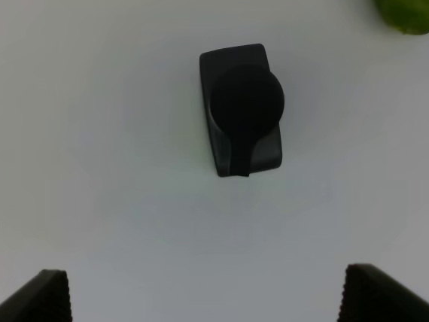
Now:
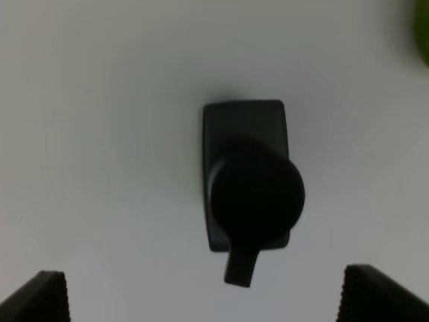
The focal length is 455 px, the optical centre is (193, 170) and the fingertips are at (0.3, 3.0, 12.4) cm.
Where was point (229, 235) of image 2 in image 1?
[228, 135]
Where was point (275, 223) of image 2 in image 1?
[265, 113]
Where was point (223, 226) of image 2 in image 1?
[221, 126]
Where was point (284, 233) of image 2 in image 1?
[275, 128]
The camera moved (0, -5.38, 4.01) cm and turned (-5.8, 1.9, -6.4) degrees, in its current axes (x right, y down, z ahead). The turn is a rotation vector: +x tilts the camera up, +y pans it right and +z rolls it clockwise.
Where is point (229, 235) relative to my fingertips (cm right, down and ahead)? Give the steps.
Same point in image 1: (228, 135)
Lens distortion: small
Corrected for the turn = (228, 135) rotated by (5.8, -1.9, 6.4) degrees = (220, 92)
Parallax in y = 92 − 235 = -143 px
Pixels from centre = 92 − 170 = -78 px
Depth = (focal length × move down − pixels from centre × move ahead) / parallax = (455 × (-5.38) − (-78) × 4.01) / (-143) = (-2447.9 − (-312.78)) / (-143) = -2135.12 / (-143) = 14.9 cm
Right of the camera = (x − centre x) × depth / focal length = (229 − 193) × 14.9 / 455 = 1.2 cm
Down from the camera = (y − centre y) × depth / focal length = (235 − 170) × 14.9 / 455 = 2.1 cm
From the fingertips = (right, down, depth) − fingertips = (1.2, 2.1, 14.9) − (0.3, 3.0, 12.4) = (0.9, -0.9, 2.5) cm
Between the fingers? no
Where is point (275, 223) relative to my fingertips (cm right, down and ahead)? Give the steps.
Same point in image 1: (265, 113)
Lens distortion: small
Corrected for the turn = (265, 113) rotated by (5.8, -1.9, 6.4) degrees = (259, 74)
Parallax in y = 74 − 223 = -149 px
Pixels from centre = 74 − 170 = -96 px
Depth = (focal length × move down − pixels from centre × move ahead) / parallax = (455 × (-5.38) − (-96) × 4.01) / (-149) = (-2447.9 − (-384.96)) / (-149) = -2062.94 / (-149) = 13.8 cm
Right of the camera = (x − centre x) × depth / focal length = (275 − 193) × 13.8 / 455 = 2.5 cm
Down from the camera = (y − centre y) × depth / focal length = (223 − 170) × 13.8 / 455 = 1.6 cm
From the fingertips = (right, down, depth) − fingertips = (2.5, 1.6, 13.8) − (0.3, 3.0, 12.4) = (2.2, -1.4, 1.4) cm
Between the fingers? no
